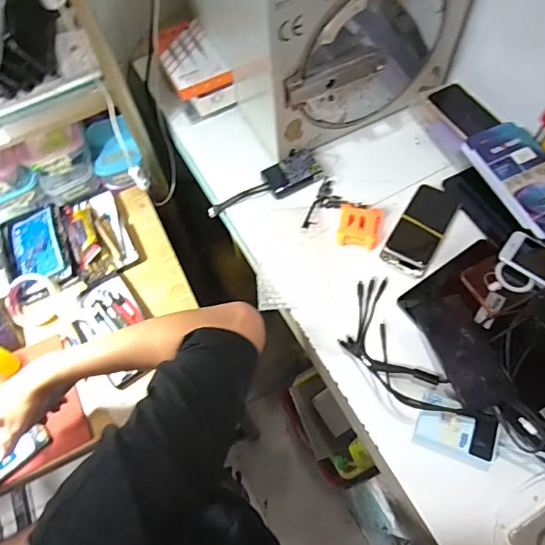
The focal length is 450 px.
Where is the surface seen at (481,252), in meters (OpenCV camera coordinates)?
(0.319, -0.031, 0.696)

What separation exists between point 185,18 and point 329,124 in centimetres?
35.6

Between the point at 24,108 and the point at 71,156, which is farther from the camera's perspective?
the point at 71,156

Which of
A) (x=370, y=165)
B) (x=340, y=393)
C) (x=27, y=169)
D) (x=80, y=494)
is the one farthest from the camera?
(x=27, y=169)

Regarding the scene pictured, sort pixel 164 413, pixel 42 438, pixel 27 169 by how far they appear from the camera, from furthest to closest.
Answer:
pixel 27 169
pixel 42 438
pixel 164 413

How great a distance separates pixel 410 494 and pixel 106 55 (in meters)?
0.762

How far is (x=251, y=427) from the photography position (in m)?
1.279

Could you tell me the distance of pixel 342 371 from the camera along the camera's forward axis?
65.2 cm

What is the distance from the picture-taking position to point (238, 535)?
632 mm

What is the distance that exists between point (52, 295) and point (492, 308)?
72.1 centimetres

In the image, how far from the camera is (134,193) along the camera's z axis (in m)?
0.917

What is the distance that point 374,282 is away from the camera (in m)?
0.703

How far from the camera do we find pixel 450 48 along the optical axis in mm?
761

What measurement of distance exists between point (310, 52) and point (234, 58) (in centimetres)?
22.9

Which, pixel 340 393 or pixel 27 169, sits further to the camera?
pixel 27 169

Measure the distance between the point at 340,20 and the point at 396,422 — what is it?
54.7cm

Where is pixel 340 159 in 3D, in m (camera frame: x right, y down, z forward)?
(0.122, -0.202, 0.814)

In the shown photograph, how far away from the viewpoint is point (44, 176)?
91.5 cm

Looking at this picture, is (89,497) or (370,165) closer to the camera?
(89,497)

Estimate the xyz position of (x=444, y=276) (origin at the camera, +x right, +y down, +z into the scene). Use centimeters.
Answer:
(25.9, 0.6, 68.6)

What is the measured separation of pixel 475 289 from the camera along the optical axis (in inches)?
26.40

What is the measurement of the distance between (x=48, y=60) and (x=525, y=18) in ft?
2.559

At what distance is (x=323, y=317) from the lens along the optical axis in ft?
2.260
